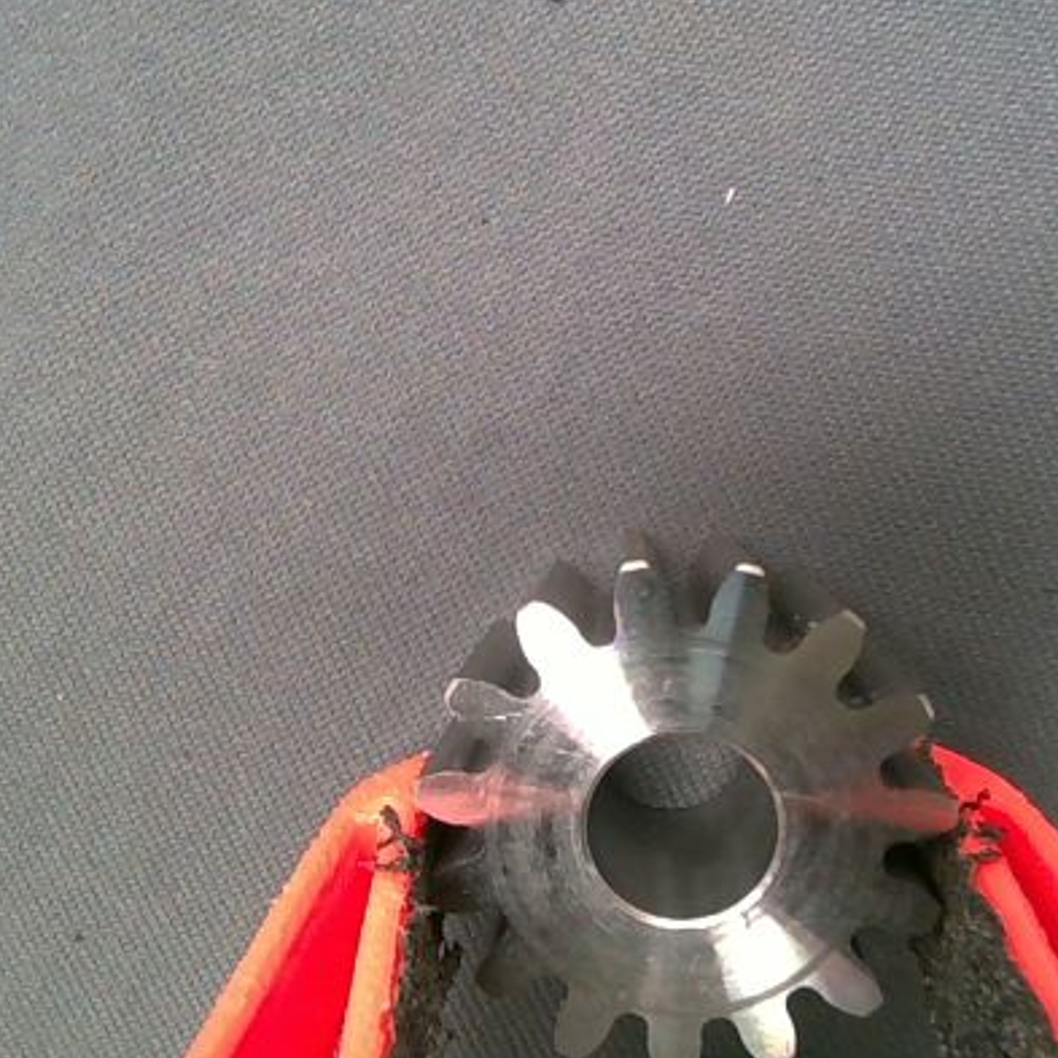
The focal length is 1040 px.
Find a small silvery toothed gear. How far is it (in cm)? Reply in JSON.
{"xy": [674, 782], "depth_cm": 9.4}
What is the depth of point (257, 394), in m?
0.106
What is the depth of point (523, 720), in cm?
7.9
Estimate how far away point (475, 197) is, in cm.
10.3
